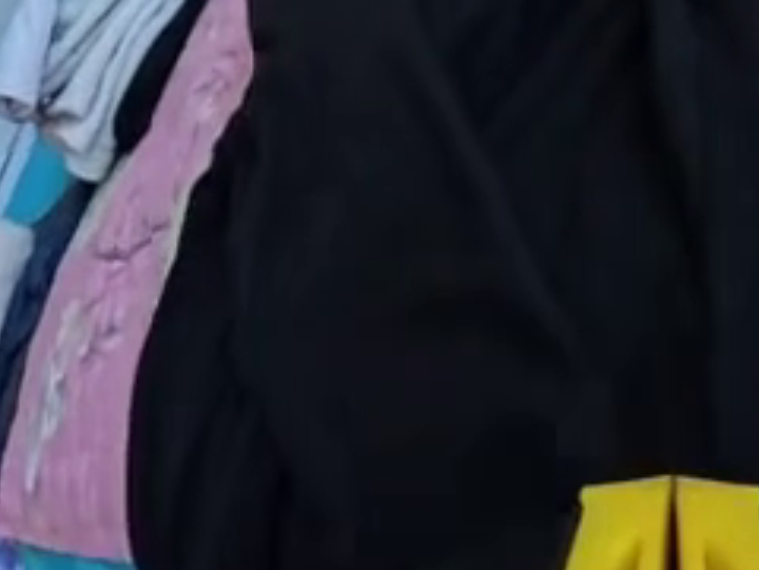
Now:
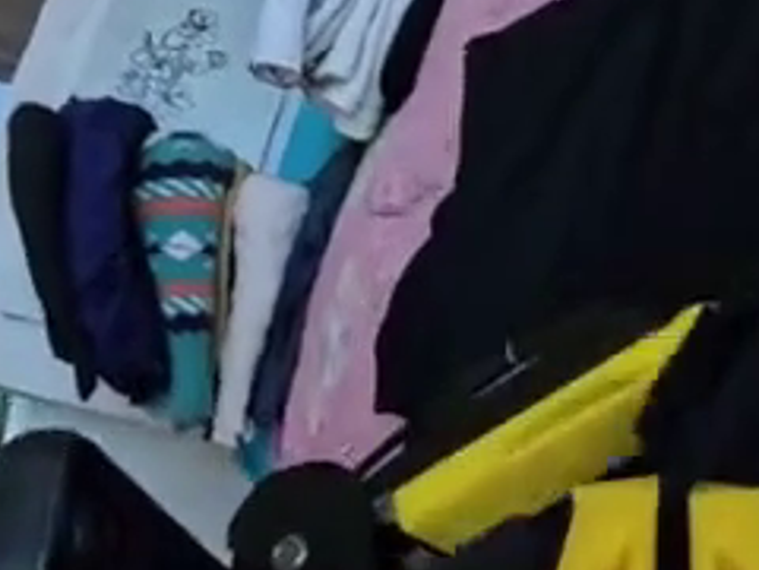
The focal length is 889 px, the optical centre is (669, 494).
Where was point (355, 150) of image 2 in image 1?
[85, 191]
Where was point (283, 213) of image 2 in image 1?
[6, 255]
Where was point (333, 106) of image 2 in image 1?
[66, 144]
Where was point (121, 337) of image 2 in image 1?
out of view
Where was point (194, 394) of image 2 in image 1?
out of view
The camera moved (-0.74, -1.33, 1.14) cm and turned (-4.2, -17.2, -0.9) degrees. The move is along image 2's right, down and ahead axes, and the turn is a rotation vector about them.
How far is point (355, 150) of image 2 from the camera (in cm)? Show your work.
Same point in image 1: (85, 191)
Lens distortion: too large to triangulate
Estimated depth ~ 104.9 cm
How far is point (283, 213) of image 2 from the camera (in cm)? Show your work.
Same point in image 1: (6, 255)
Lens distortion: too large to triangulate
Estimated depth ~ 98.9 cm
